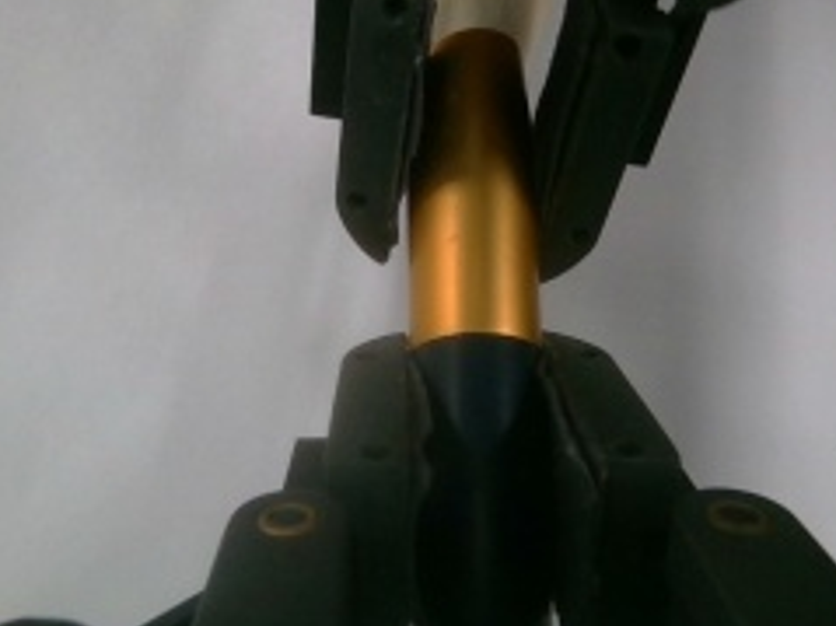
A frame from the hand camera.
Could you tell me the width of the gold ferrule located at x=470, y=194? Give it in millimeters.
13 mm
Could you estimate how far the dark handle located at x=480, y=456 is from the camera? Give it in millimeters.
I'd say 80 mm.
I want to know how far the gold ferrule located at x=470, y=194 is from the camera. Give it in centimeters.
That's 8.7 cm.
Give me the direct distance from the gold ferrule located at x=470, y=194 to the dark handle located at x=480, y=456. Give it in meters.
Roughly 0.030 m in a straight line.
